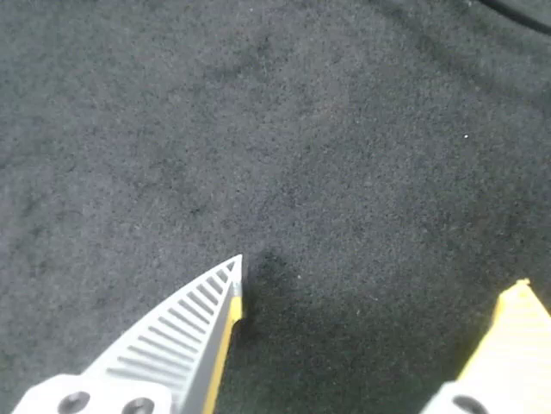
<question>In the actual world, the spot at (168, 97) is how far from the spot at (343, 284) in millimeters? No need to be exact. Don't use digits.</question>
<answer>eighty-seven millimetres</answer>
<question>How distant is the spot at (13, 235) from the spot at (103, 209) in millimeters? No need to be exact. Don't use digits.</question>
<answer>thirty-one millimetres</answer>
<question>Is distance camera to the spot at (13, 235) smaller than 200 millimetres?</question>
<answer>yes</answer>
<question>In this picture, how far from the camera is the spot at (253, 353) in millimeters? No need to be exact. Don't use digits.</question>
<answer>one hundred thirty-one millimetres</answer>
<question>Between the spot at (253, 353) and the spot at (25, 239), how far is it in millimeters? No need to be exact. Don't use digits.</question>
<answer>eighty-five millimetres</answer>
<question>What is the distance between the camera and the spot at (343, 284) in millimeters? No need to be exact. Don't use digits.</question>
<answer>one hundred thirty-three millimetres</answer>
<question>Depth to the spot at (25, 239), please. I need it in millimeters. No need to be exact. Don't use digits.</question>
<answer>one hundred thirty-one millimetres</answer>
